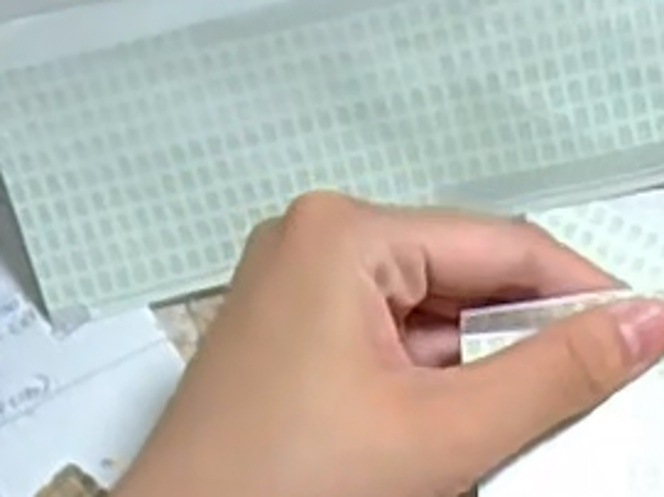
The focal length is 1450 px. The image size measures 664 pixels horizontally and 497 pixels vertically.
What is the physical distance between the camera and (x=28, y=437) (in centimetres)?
37.0

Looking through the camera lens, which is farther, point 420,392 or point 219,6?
point 219,6

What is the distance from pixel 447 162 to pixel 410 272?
0.09 metres

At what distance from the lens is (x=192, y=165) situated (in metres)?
0.38

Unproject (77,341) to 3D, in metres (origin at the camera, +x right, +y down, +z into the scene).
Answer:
(-0.067, 0.025, 0.385)

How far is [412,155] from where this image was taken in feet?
1.21

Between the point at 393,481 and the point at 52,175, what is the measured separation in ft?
0.50

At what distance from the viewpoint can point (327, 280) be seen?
0.904 ft

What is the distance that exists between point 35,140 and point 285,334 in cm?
13.1

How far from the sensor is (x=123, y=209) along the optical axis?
380mm

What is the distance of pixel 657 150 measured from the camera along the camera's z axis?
0.36m

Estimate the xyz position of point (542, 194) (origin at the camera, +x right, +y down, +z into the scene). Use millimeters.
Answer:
(54, -14, 371)

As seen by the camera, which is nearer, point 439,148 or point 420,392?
point 420,392

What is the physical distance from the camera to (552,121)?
1.190 ft

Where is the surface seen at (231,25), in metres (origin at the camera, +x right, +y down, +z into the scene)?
(-0.025, -0.055, 0.356)

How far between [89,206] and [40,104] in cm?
3.0

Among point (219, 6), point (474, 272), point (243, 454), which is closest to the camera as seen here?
point (243, 454)

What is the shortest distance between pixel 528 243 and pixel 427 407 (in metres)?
0.04

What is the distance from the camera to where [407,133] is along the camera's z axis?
1.206 feet

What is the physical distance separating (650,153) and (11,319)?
17.5 centimetres

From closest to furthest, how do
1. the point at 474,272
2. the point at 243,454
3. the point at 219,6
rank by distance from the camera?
the point at 243,454, the point at 474,272, the point at 219,6

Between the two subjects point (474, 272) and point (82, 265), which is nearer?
point (474, 272)

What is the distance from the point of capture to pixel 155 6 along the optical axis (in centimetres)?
36.1
